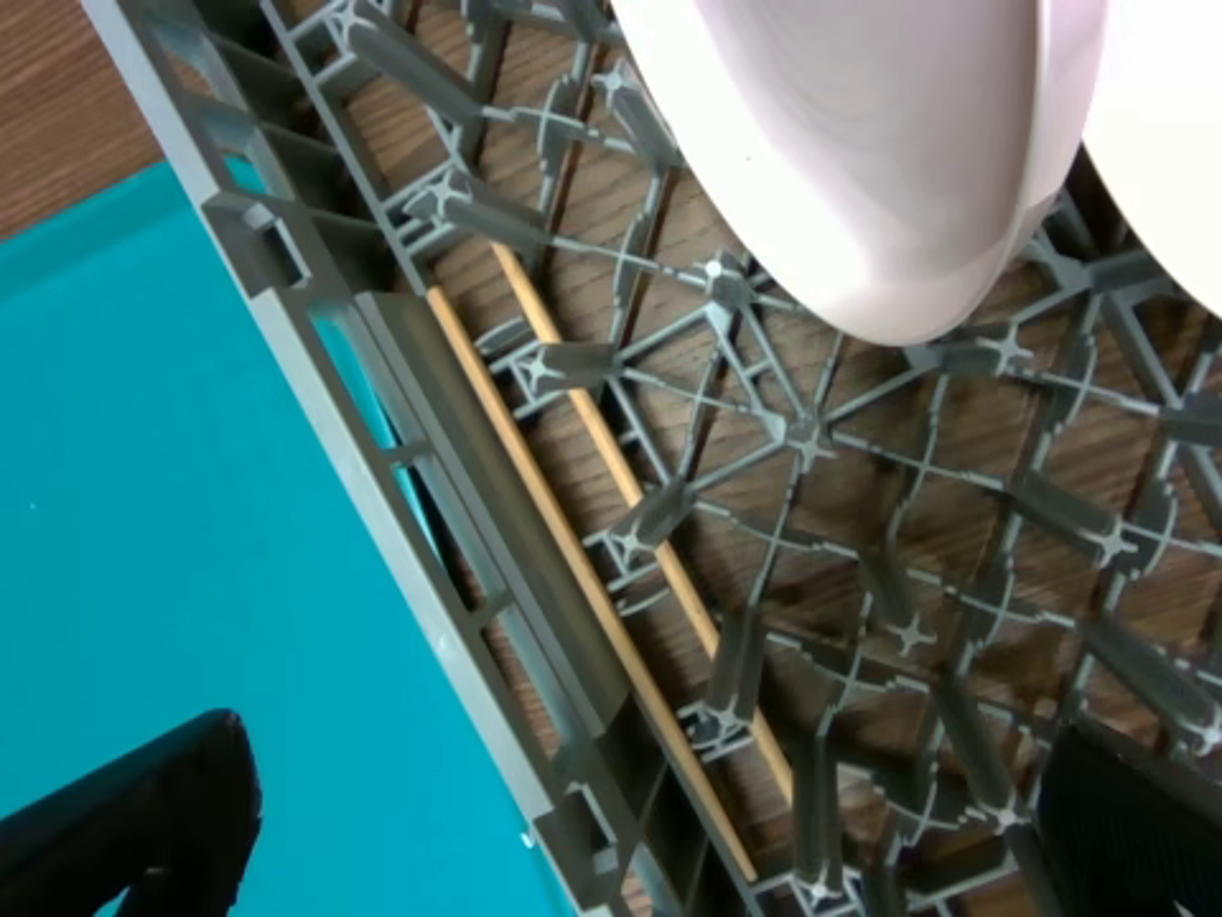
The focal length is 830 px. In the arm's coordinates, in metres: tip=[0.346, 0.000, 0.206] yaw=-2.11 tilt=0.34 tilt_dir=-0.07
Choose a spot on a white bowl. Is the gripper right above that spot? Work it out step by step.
White bowl: at (859, 154)
Going straight down, the gripper lands at: (740, 482)
Error right in the picture ≈ 0.033 m
Error up in the picture ≈ 0.098 m
Picture right, in the arm's axes = (cos(yaw), sin(yaw)) = (cos(-2.11), sin(-2.11)) = (-0.513, -0.858)
Picture up, in the arm's axes = (-sin(yaw), cos(yaw)) = (0.858, -0.513)
Move = error right × picture right + error up × picture up = 0.033 × (-0.513, -0.858) + 0.098 × (0.858, -0.513) = (0.067, -0.079) m
Target = tip + move = (0.346, 0.000) + (0.067, -0.079) = (0.413, -0.079) m
Length of the move = √(0.067² + (-0.079)²) = 0.104 m
Lined up (within 0.02 m)? 0.104 ≥ 0.02, so no
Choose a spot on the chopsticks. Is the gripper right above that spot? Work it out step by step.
Chopsticks: at (579, 564)
Going straight down, the gripper lands at: (740, 482)
Error right in the picture ≈ -0.055 m
Error up in the picture ≈ -0.028 m
Picture right, in the arm's axes = (cos(yaw), sin(yaw)) = (cos(-2.11), sin(-2.11)) = (-0.513, -0.858)
Picture up, in the arm's axes = (-sin(yaw), cos(yaw)) = (0.858, -0.513)
Move = error right × picture right + error up × picture up = -0.055 × (-0.513, -0.858) + (-0.028) × (0.858, -0.513) = (0.004, 0.062) m
Target = tip + move = (0.346, 0.000) + (0.004, 0.062) = (0.350, 0.062) m
Length of the move = √(0.004² + 0.062²) = 0.062 m
Lined up (within 0.02 m)? 0.062 ≥ 0.02, so no
